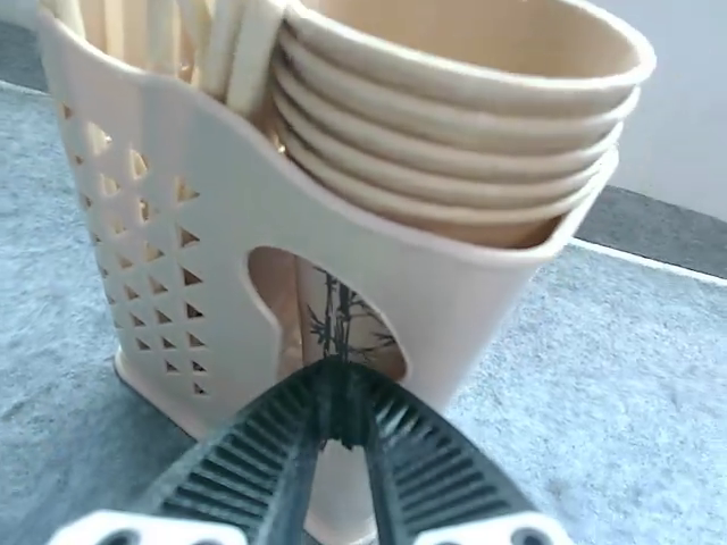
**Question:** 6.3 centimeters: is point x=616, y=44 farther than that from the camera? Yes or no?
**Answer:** Yes

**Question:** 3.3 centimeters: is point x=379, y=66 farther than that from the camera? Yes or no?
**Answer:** Yes

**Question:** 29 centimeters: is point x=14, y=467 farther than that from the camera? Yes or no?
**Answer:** No

